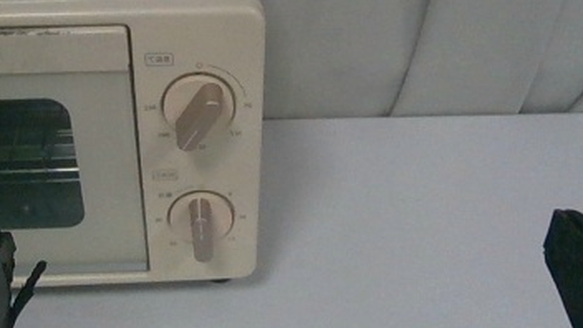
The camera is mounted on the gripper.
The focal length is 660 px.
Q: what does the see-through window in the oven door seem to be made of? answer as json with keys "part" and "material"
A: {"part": "oven door window", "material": "glass"}
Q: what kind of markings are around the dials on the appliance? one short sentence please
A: there are small printed numbers and labels around the dials, plus a curved line by the upper one.
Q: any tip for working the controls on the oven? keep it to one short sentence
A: grip the raised handle of a dial and twist it gently rather than pulling on it.
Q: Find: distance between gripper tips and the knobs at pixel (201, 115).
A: roughly 8.8 inches
